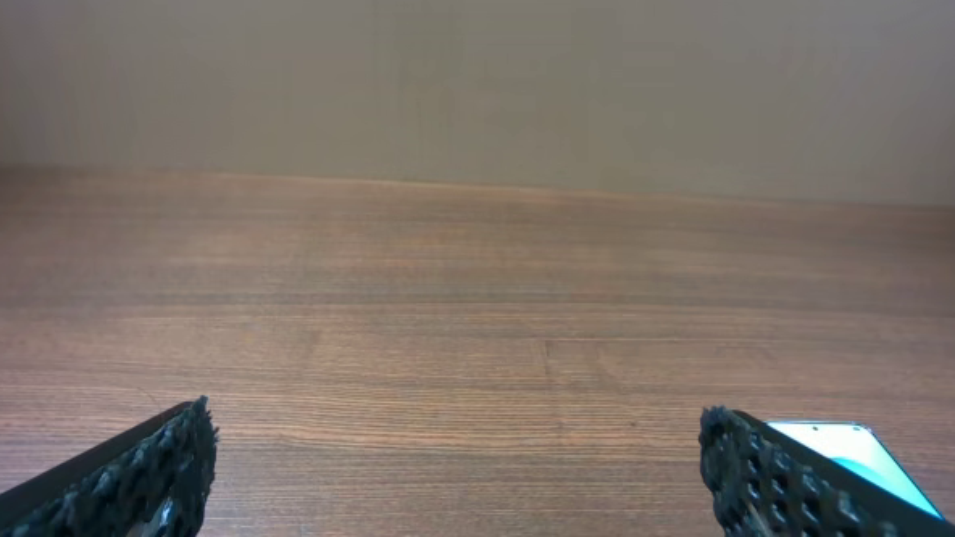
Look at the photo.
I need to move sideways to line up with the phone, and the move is 22.4 cm right.
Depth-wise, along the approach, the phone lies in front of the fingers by 15.7 cm.
